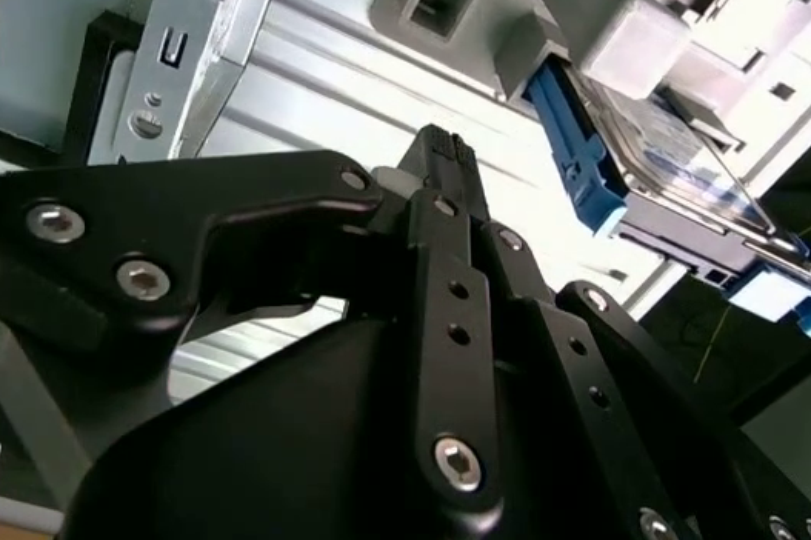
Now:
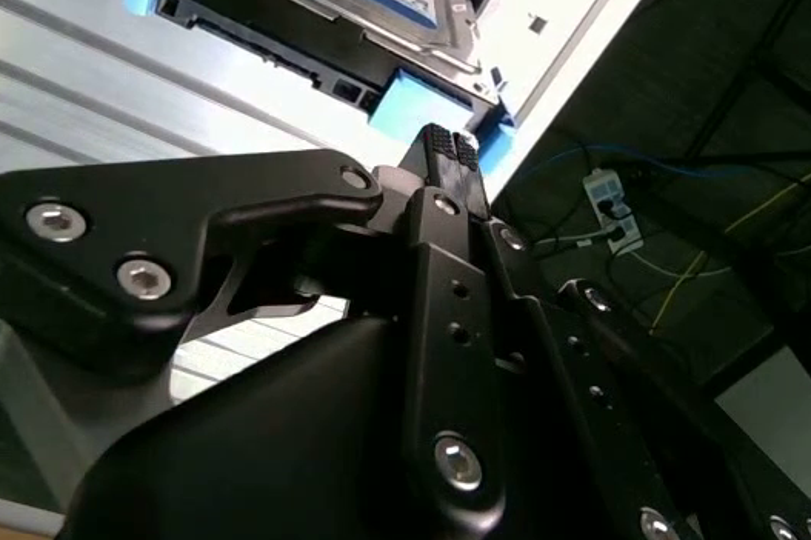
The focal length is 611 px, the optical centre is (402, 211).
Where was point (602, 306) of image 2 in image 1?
on the gripper
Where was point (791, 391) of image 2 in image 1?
out of view
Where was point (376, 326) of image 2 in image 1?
on the gripper
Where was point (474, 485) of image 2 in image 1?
on the gripper
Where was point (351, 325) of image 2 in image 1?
on the gripper
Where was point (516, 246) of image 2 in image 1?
on the gripper
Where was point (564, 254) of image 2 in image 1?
hidden
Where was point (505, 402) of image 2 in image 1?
on the gripper
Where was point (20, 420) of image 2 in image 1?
on the gripper
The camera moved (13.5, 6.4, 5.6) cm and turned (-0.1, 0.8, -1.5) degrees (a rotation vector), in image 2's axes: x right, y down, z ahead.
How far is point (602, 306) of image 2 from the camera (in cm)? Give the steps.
In image 1: it moves with the camera, so can't triangulate
Depth ≈ 11.9 cm
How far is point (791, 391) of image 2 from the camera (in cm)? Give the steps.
In image 1: out of view, so can't triangulate
Depth ≈ 154.3 cm
